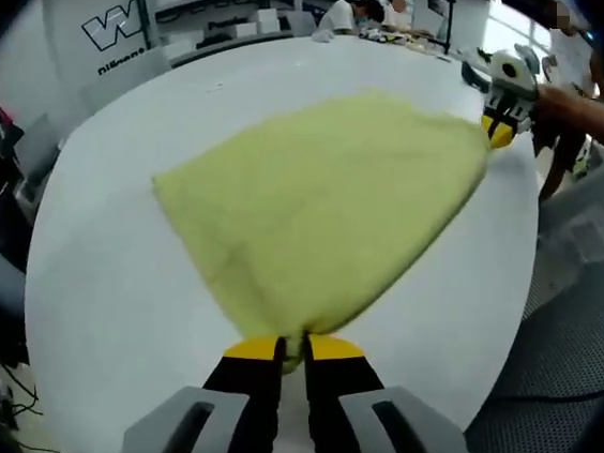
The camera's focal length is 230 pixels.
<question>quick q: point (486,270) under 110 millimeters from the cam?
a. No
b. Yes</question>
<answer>a.</answer>
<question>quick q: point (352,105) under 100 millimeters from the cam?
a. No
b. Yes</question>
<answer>a.</answer>
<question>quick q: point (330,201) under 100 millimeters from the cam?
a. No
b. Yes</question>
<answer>a.</answer>
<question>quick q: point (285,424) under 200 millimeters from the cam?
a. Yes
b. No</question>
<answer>a.</answer>
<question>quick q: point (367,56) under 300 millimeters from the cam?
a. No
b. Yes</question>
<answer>a.</answer>
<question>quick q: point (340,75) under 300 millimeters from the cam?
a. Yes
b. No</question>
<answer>b.</answer>
